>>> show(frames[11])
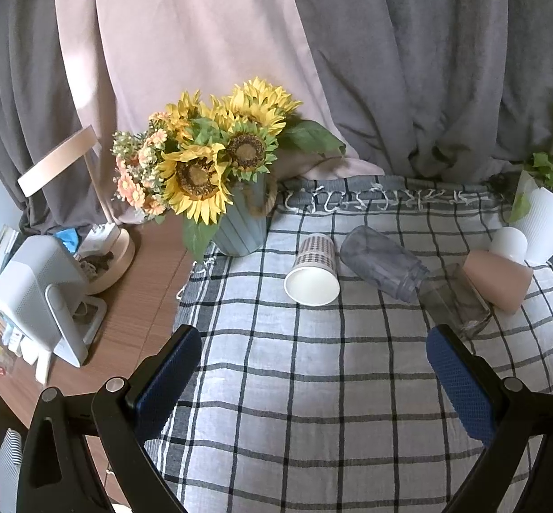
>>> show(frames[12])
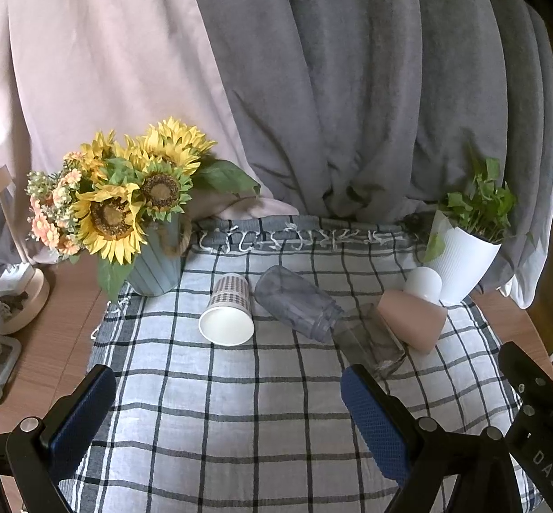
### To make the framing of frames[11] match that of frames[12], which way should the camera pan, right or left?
right

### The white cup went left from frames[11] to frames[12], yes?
yes

